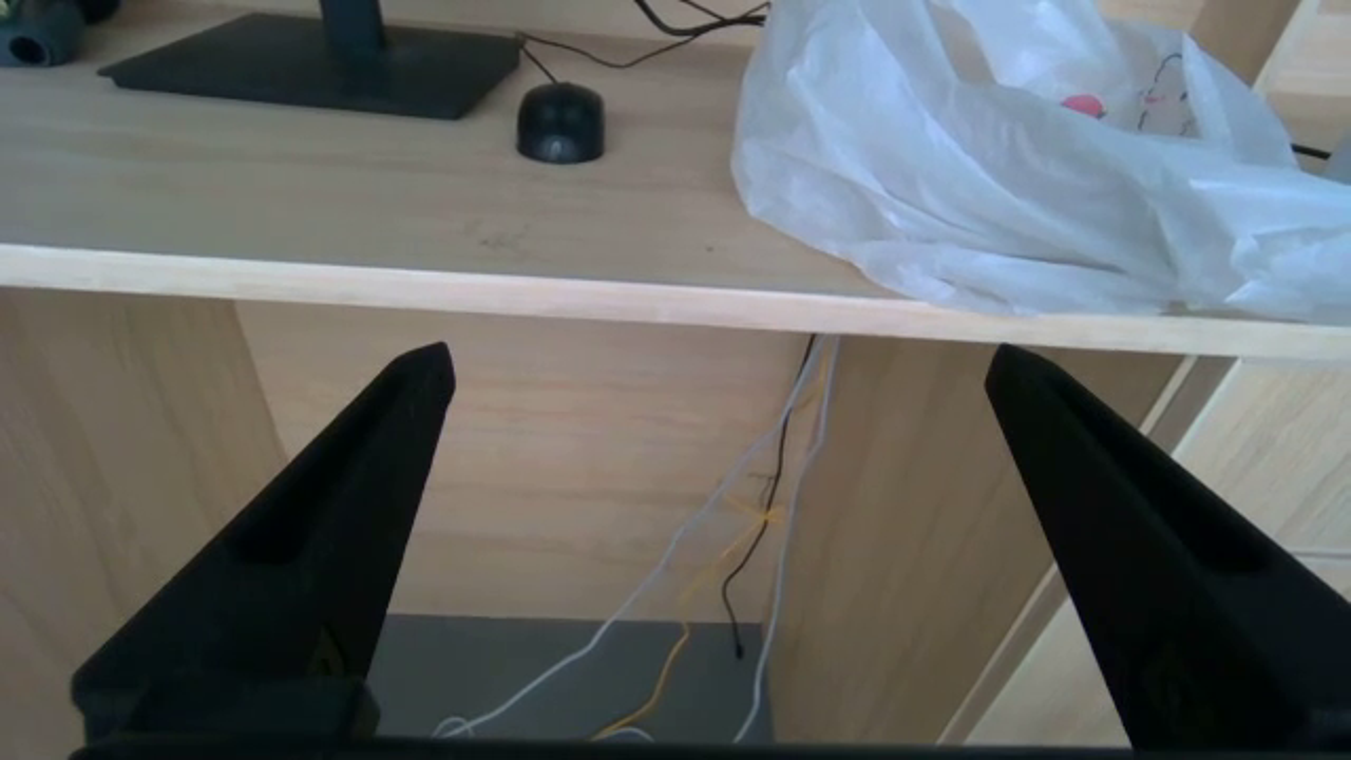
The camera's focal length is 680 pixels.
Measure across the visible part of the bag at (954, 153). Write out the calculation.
Physical size: about 28.3 cm
Edges: (735, 147), (1295, 163)
Size in pixels = sqrt((1295 - 735)^2 + (163 - 147)^2) = 560 px
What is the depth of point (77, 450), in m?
0.605
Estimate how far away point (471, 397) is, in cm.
89.7
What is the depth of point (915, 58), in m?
0.278
